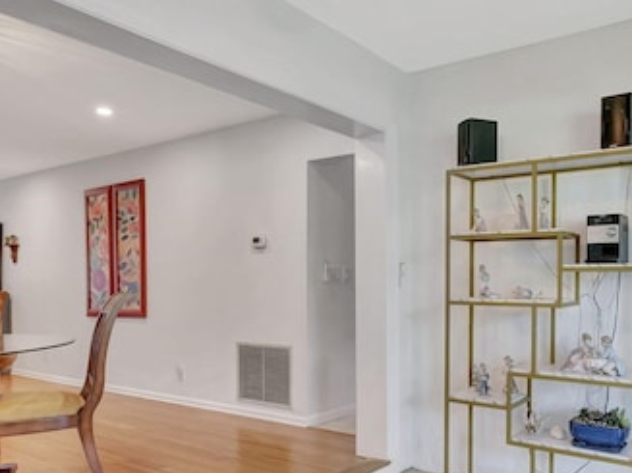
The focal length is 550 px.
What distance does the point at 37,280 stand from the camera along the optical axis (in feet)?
22.8

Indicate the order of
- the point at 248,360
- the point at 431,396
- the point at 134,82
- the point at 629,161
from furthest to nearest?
the point at 248,360 → the point at 134,82 → the point at 431,396 → the point at 629,161

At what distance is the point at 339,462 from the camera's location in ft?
10.8

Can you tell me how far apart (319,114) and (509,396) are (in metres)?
1.72

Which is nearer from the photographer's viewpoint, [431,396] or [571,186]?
[571,186]

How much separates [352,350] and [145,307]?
6.84ft

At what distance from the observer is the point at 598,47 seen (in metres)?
2.55

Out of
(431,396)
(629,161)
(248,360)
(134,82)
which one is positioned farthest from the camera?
(248,360)

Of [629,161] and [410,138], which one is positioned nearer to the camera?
[629,161]

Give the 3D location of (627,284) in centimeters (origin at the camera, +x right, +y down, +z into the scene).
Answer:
(148, 22, 235)

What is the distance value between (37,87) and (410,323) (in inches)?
113

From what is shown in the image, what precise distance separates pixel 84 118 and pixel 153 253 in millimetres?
1309

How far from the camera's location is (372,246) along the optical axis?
10.8ft

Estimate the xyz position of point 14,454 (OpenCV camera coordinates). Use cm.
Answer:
(-191, 145, 396)

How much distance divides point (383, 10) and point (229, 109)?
1.96 meters

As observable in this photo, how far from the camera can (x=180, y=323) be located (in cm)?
519

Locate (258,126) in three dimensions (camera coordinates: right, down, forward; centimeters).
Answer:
(-41, -86, 468)

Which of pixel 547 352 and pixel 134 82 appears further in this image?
pixel 134 82

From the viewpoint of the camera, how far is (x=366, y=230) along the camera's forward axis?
3.33 metres

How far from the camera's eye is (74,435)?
171 inches

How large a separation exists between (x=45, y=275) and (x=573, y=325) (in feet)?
19.6

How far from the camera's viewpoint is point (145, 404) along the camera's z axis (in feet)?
17.0

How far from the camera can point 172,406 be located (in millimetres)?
5053
